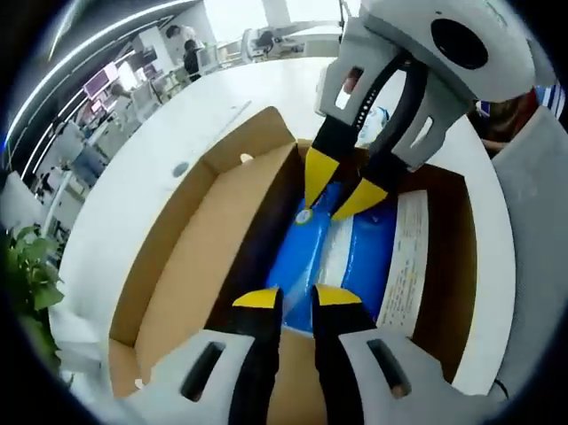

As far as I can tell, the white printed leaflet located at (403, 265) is 11.0cm from the camera.
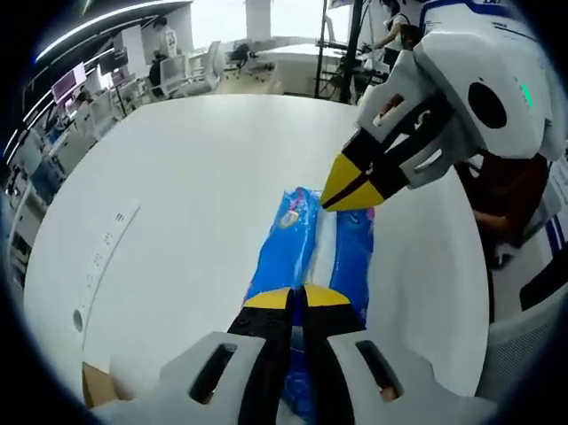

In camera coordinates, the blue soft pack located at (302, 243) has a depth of 13.2cm.
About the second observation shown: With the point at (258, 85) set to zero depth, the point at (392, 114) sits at -272.3cm.
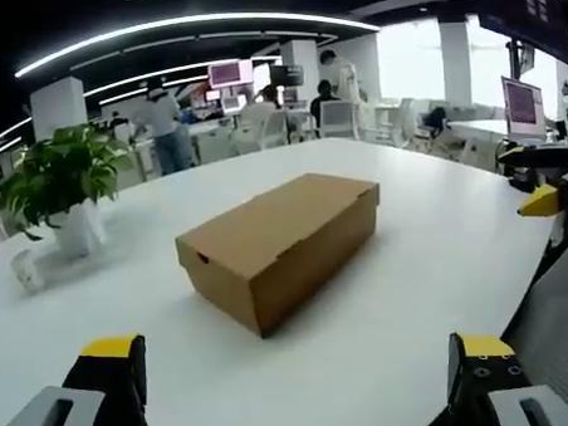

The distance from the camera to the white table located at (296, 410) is 19.6cm.
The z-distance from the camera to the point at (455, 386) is 6.5cm.
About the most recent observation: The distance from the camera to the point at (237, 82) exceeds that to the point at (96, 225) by 284.5cm.
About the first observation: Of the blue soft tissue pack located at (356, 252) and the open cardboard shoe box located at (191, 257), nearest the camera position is the blue soft tissue pack.
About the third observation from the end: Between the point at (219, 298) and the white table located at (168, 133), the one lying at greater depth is the white table located at (168, 133).
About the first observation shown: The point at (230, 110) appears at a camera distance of 40.4cm.
